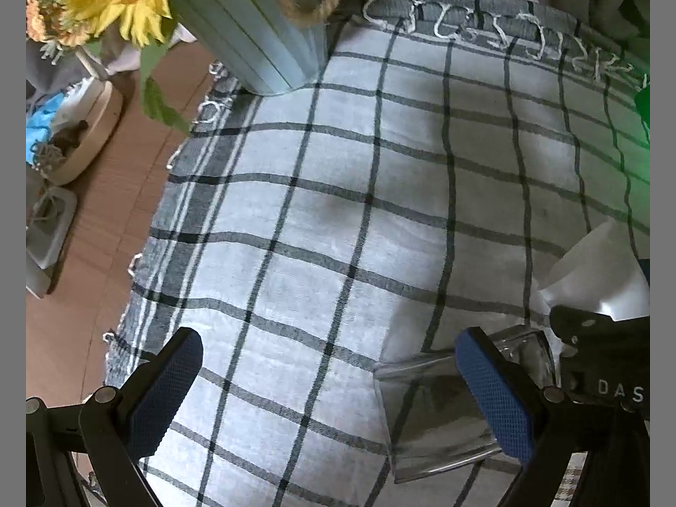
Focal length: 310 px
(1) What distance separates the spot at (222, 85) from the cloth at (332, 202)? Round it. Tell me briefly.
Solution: Somewhere around 20 cm.
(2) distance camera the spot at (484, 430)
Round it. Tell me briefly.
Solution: It's roughly 16 cm from the lens.
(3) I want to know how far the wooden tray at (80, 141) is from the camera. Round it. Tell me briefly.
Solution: 29 cm, roughly.
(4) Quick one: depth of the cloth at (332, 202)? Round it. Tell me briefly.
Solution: 23 cm from the camera.
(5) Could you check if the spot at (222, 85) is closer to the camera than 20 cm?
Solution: No
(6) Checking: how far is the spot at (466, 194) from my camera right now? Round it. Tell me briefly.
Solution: Depth: 21 cm.
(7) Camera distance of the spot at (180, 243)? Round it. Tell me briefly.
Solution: Close to 24 cm.
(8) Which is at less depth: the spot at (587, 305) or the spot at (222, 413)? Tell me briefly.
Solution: The spot at (587, 305), by the look of it.
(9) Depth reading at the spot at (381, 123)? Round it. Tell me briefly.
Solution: The depth is 24 cm.
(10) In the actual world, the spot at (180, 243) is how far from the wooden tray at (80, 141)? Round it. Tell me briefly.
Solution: About 26 cm, straight-line.
